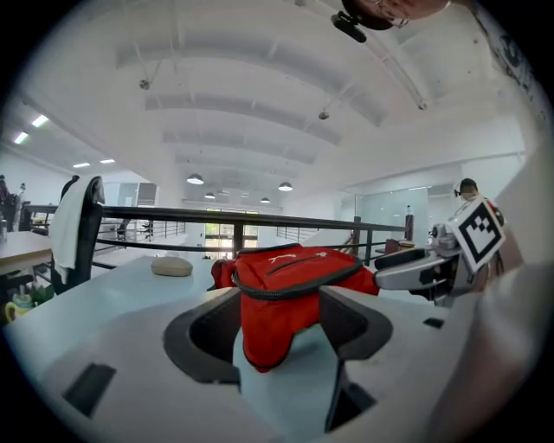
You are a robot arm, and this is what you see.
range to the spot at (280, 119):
2.96 m
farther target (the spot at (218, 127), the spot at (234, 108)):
the spot at (218, 127)
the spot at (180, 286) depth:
0.32 m
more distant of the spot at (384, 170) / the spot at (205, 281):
the spot at (384, 170)
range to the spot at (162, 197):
4.30 m
